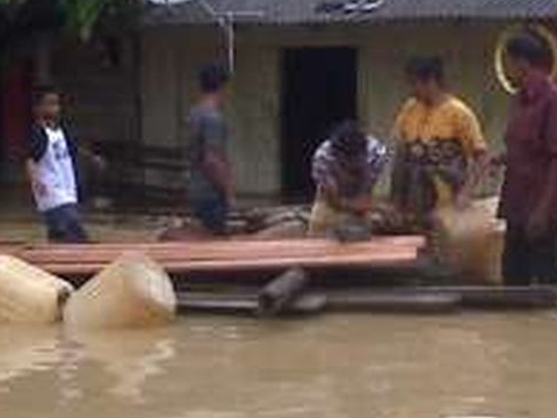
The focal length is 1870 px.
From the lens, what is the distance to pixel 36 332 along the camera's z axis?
1056 centimetres

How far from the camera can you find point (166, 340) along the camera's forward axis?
10.2 m

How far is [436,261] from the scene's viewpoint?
1137 cm

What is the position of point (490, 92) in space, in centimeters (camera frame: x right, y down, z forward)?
(212, -117, 1868)

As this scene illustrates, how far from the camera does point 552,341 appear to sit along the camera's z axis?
32.6ft

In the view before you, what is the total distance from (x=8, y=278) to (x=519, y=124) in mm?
3127

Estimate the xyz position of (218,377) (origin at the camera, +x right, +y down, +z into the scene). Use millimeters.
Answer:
(-289, 817, 9038)

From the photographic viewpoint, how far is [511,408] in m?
8.11

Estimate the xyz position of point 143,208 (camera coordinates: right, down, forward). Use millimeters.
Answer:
(-1431, -6, 19784)

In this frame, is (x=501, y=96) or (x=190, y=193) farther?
(x=501, y=96)

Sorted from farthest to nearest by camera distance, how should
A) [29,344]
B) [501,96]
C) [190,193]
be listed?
1. [501,96]
2. [190,193]
3. [29,344]

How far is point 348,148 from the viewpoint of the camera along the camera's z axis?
11.2 m

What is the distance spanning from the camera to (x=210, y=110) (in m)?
11.8

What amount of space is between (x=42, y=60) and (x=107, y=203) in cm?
334

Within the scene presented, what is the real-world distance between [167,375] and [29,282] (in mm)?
2110

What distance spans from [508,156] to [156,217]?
7.63m

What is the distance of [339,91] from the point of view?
21.1 meters

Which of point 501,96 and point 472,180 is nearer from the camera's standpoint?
point 472,180

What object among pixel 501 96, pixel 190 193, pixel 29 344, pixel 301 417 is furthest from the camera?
pixel 501 96

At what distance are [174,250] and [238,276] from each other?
498 millimetres

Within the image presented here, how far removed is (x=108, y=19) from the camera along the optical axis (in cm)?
2086

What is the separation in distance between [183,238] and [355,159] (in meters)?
1.57

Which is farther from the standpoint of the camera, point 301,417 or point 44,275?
point 44,275
